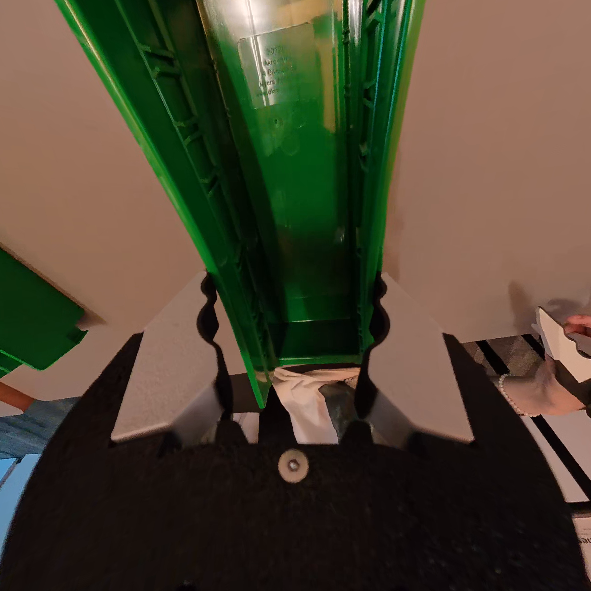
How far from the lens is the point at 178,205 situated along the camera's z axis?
0.372ft

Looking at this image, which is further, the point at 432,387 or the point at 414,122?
the point at 414,122

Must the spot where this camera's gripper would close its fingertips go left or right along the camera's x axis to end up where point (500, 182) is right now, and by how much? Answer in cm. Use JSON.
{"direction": "right", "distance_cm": 21.0}

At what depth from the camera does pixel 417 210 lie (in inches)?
10.76

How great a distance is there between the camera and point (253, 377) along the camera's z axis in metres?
0.189

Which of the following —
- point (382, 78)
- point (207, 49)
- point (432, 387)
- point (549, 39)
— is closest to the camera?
point (432, 387)

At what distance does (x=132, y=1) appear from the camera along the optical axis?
94 mm

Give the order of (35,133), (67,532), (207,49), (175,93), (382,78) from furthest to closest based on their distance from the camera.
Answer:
(35,133) > (207,49) > (175,93) > (382,78) > (67,532)

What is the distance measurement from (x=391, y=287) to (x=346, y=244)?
0.102 m

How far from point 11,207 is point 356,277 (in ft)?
1.214

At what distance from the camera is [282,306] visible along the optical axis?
25.8 centimetres

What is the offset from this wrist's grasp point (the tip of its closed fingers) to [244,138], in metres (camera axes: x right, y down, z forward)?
(-0.034, -0.091, 0.013)

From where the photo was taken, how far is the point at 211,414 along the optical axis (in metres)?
0.069

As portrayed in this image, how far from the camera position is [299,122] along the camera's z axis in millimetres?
157

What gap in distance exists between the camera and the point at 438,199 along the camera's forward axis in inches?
10.43

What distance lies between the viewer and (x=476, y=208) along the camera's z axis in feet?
0.891

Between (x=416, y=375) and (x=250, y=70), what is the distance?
0.597 ft

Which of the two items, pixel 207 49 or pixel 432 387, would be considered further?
pixel 207 49

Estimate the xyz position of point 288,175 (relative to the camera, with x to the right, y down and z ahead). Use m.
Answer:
(-0.005, -0.086, 0.177)

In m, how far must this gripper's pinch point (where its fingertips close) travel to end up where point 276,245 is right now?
0.069

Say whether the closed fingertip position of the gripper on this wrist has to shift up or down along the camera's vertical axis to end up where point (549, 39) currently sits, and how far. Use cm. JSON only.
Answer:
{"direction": "up", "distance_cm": 17.8}

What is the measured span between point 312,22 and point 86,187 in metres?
0.258

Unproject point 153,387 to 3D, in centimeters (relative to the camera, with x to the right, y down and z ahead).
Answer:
(-4.0, 2.6, 6.9)

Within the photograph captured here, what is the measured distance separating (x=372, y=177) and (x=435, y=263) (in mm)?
253

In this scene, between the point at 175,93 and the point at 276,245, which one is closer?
the point at 175,93

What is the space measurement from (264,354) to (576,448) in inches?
83.60

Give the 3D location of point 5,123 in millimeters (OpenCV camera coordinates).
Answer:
(-255, -151, 218)
